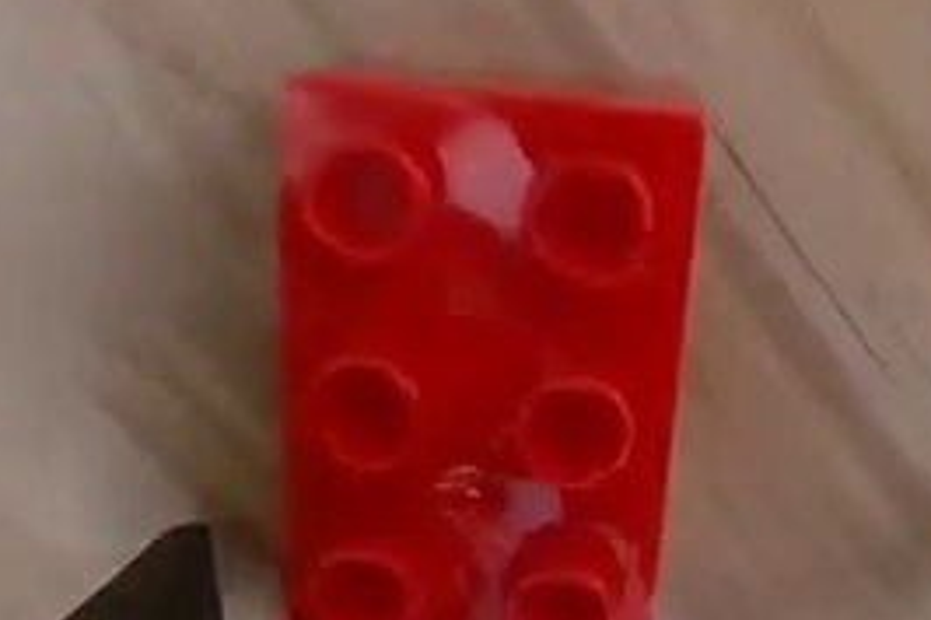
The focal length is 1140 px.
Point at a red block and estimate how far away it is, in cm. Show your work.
Position in the image: (491, 204)
Edge pixels: (285, 432), (665, 465)
Size in the image = √((665 - 285)² + (465 - 432)²) = 381 px
Physical size ≈ 3.2 cm
Depth = focal length · physical size / size in the image = 1140 · 3.2 / 381 = 9.6 cm
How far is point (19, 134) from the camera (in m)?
0.104
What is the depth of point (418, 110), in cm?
8.5
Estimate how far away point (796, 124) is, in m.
0.102
